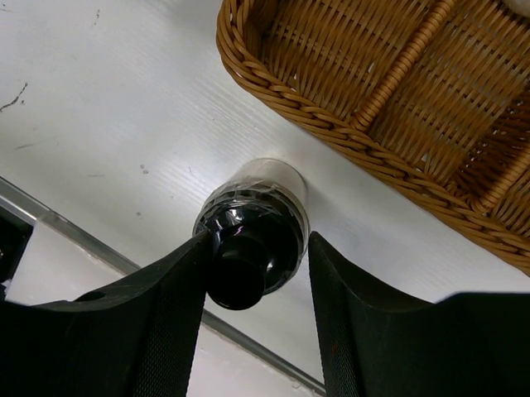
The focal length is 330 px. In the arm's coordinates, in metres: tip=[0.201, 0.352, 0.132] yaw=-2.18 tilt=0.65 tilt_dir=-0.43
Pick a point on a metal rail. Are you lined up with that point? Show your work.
Metal rail: at (75, 236)
Where the gripper would land if it went straight down: (259, 237)
Offset right in the picture ≈ -0.190 m
Offset up in the picture ≈ -0.050 m
Picture right, in the arm's axes = (cos(yaw), sin(yaw)) = (cos(-2.18), sin(-2.18)) = (-0.572, -0.820)
Picture up, in the arm's axes = (-sin(yaw), cos(yaw)) = (0.820, -0.572)
Move = offset right · picture right + offset up · picture up = -0.190 · (-0.572, -0.820) + (-0.050) · (0.820, -0.572) = (0.068, 0.184) m
New position = tip + move = (0.201, 0.352) + (0.068, 0.184) = (0.269, 0.536) m
Length of the move = √(0.068² + 0.184²) = 0.196 m
Lined up (within 0.02 m)? 0.196 ≥ 0.02, so no
